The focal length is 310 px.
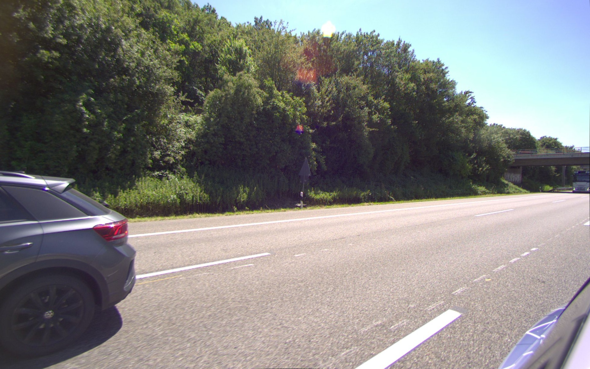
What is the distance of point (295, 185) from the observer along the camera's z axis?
2043cm

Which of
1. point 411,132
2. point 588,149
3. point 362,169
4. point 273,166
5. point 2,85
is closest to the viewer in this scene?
point 2,85

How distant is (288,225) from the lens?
10161 mm

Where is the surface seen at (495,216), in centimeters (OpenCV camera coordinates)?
(893, 149, 1329)

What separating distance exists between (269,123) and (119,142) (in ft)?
28.7

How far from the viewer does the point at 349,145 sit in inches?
1053

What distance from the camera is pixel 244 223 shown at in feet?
34.2

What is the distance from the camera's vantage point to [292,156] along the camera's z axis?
2041 centimetres

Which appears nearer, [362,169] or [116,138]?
[116,138]

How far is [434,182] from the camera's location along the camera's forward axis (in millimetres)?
33571

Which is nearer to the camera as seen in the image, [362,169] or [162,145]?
[162,145]

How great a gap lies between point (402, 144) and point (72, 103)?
28294 millimetres

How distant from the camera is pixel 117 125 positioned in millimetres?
13770

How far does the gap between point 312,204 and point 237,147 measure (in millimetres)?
5937

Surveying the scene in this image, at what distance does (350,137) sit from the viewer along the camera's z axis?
26883mm

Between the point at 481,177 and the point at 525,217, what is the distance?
127 ft

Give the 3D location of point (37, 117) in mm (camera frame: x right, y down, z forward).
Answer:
(-10836, -2636, 13040)

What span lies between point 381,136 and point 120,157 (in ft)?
74.2

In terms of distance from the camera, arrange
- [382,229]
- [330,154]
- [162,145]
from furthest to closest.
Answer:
1. [330,154]
2. [162,145]
3. [382,229]

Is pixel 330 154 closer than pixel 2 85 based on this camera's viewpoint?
No

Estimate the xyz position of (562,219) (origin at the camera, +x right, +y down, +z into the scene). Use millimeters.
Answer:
(11030, 1499, 12411)

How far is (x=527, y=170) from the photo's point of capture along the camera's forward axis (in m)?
76.3

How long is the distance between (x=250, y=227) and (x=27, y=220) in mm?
7256
